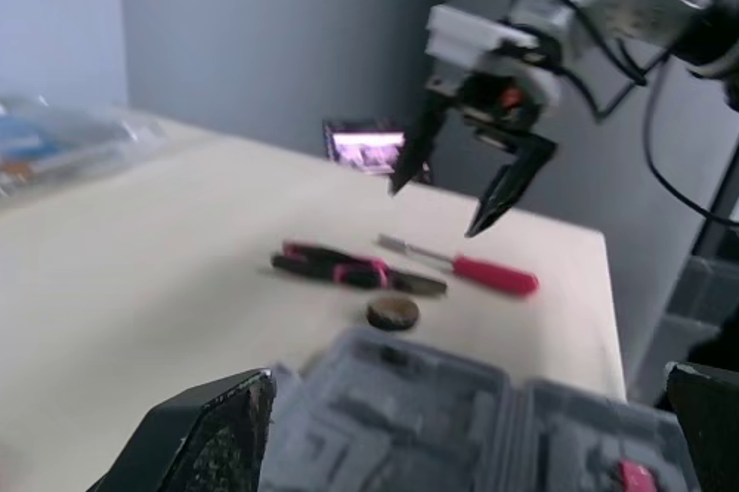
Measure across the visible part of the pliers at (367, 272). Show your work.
Real size ≈ 15.1 cm
Endpoints: (274, 254), (445, 288)
Size in the image = sqrt((445 - 274)^2 + (288 - 254)^2) = 174 px
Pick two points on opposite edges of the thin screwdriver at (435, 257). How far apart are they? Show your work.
Real size ≈ 16.8 cm
Endpoints: (379, 240), (537, 289)
Size in the image = sqrt((537 - 379)^2 + (289 - 240)^2) = 165 px
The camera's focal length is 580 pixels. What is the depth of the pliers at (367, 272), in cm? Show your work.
Distance = focal length * real size / size in the image = 580 * 15.1 / 174 = 50.3 cm
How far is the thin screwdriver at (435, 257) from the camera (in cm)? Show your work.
Distance = focal length * real size / size in the image = 580 * 16.8 / 165 = 59.1 cm
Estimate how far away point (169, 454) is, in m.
0.065
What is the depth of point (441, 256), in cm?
58.3
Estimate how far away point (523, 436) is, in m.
0.329
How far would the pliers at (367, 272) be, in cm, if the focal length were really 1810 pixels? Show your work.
Distance = focal length * real size / size in the image = 1810 * 15.1 / 174 = 157.1 cm
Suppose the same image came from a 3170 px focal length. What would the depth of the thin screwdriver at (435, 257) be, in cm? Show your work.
Distance = focal length * real size / size in the image = 3170 * 16.8 / 165 = 322.8 cm
